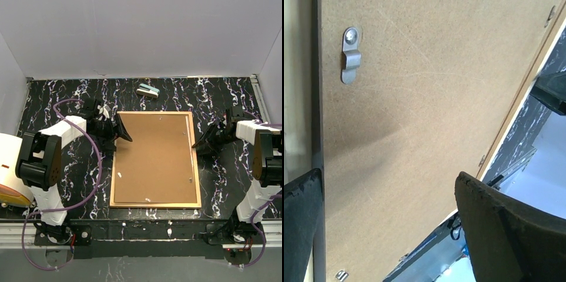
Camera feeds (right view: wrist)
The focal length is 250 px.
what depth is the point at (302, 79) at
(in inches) approx. 4.5 inches
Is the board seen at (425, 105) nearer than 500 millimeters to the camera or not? yes
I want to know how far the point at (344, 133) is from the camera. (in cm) approx. 14.7 centimeters
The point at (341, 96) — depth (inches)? approx. 5.2 inches
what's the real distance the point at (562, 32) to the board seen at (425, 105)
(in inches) approx. 11.9 inches
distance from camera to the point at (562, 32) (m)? approx. 0.395 meters
